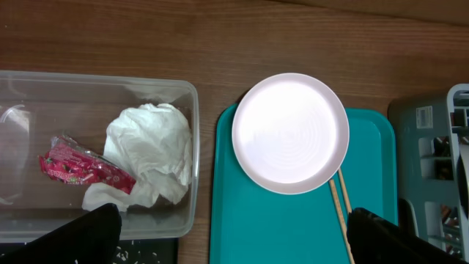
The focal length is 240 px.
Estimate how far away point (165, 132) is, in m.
0.353
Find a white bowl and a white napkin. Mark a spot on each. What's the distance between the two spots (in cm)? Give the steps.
White bowl: pixel (290, 122), depth ≈ 38.9 cm
White napkin: pixel (149, 142), depth ≈ 34.5 cm
Gap across the image ≈ 21.8 cm
Depth gap = 38.9 - 34.5 = 4.4 cm
Straight-line distance = √(gap across the image² + depth gap²) = √(21.8² + 4.4²) = 22.2 cm
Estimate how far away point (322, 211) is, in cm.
38.9
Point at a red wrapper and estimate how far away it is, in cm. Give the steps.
Location: (74, 166)
Edges: (79, 184), (97, 154)
Size in pixels = √((97 - 79)² + (184 - 154)²) = 35 px
True size ≈ 4.6 cm
Distance from the camera = focal length × true size / size in pixels = 240 × 4.6 / 35 = 31.5 cm
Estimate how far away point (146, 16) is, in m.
0.395
